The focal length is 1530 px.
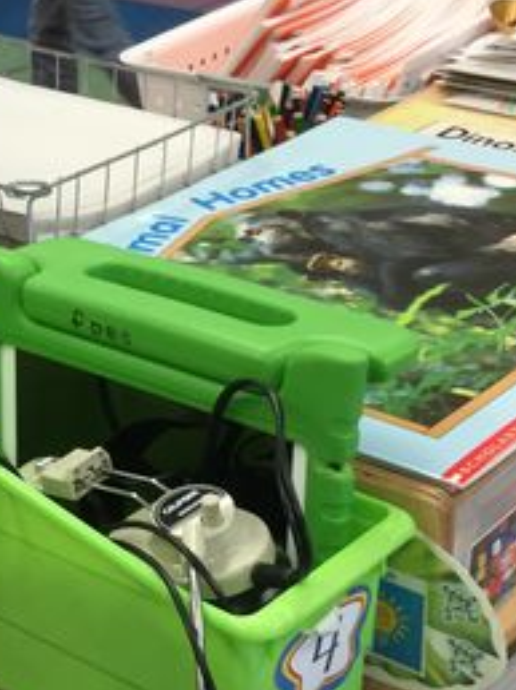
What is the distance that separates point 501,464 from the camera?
91 cm

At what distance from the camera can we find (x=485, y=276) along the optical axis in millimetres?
1116

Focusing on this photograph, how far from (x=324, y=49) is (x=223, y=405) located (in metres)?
0.96

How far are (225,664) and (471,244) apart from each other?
0.48 meters

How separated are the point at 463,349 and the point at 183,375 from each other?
0.78 feet

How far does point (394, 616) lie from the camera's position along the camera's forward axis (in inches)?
37.1

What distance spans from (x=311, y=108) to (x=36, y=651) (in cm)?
84

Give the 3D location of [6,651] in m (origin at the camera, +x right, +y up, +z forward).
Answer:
(-0.16, -0.19, 0.94)

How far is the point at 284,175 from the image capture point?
1298 mm

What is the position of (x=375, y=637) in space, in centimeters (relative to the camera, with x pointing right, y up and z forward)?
(7, -18, 96)

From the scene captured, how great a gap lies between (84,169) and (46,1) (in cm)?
230

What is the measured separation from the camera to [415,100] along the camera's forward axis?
158 centimetres

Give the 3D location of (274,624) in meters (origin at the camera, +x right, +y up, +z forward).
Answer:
(0.01, -0.14, 0.78)

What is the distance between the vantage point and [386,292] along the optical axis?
110cm

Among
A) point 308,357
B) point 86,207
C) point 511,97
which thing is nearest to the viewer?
point 308,357

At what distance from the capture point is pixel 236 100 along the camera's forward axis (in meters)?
1.50

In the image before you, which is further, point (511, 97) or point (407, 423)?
point (511, 97)

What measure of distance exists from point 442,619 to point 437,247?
33 cm

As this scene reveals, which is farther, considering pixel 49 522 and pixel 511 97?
pixel 511 97

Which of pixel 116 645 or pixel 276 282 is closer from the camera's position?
pixel 116 645

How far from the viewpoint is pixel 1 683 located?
3.14 feet

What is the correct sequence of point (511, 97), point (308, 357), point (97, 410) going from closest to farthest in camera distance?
point (308, 357), point (97, 410), point (511, 97)

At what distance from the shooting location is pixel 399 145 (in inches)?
53.9
